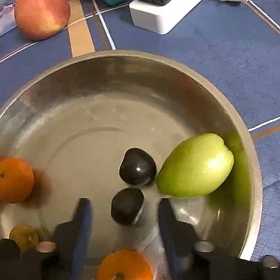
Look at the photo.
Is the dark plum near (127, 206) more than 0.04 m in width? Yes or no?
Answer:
no
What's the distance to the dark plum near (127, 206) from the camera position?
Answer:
146 mm, roughly.
